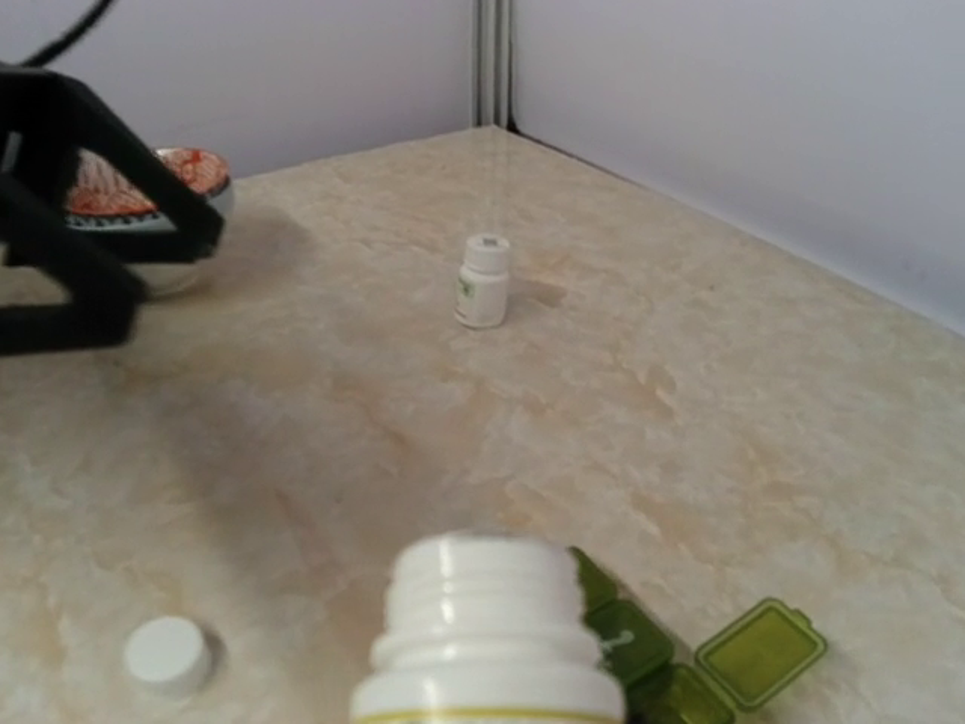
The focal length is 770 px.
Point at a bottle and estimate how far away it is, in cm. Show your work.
Position in the image: (484, 272)
Edges: (480, 328), (486, 235)
Apparent size = √((486 − 480)² + (328 − 235)²) = 93 px
Physical size ≈ 5.4 cm
Depth = focal length × physical size ÷ apparent size = 770 × 5.4 ÷ 93 = 44.7 cm
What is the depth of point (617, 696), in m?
0.09
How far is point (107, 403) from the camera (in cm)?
39.1
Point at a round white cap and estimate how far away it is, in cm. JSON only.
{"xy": [166, 655], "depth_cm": 24.7}
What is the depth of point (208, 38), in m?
0.65
